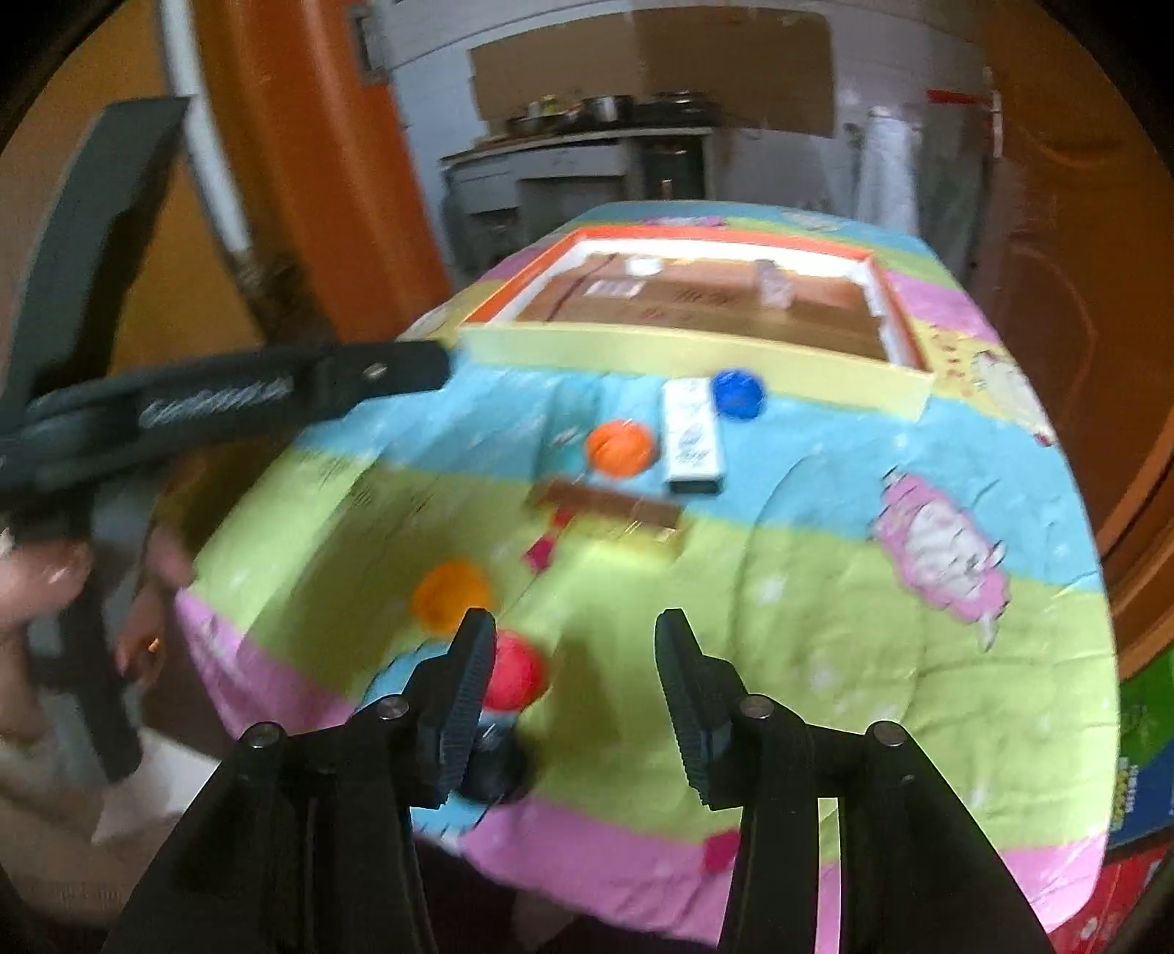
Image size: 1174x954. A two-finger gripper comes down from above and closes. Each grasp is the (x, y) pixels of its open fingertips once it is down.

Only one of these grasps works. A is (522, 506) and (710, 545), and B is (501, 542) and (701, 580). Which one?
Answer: A

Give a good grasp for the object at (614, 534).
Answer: [[581, 568], [636, 483]]

